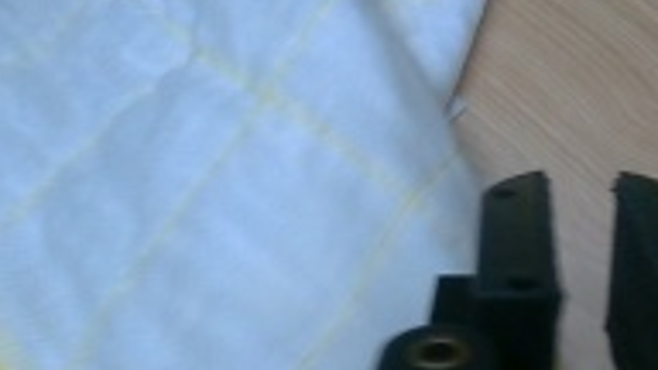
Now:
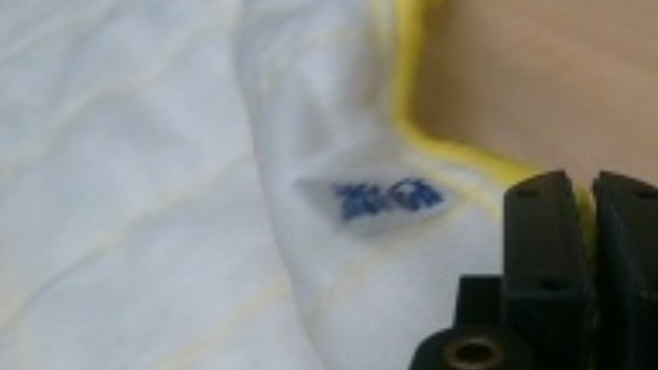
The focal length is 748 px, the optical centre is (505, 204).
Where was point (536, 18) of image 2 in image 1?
out of view
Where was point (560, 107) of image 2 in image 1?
out of view
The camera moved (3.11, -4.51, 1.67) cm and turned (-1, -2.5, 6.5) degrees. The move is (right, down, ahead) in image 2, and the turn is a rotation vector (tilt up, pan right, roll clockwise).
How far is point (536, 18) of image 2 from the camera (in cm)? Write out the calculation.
Match in image 1: out of view, so can't triangulate
Depth by eye ≈ 21.6 cm
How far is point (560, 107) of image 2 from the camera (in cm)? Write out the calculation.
Match in image 1: out of view, so can't triangulate
Depth by eye ≈ 19.7 cm
